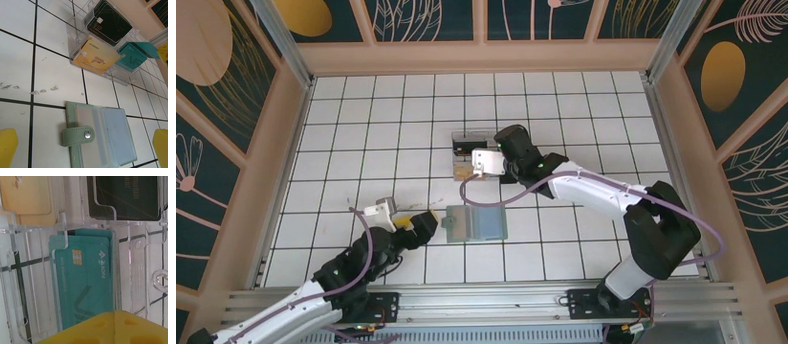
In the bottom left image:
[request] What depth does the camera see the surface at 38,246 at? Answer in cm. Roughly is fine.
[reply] About 19 cm from the camera.
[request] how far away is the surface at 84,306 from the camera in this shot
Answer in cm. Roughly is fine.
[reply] It's roughly 16 cm from the lens.
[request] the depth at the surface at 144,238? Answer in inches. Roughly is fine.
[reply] Roughly 11 in.
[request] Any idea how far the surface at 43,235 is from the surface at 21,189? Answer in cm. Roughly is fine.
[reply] It's about 5 cm.
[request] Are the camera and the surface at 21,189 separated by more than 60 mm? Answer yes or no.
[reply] yes
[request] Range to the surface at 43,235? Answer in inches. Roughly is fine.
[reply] About 8 in.
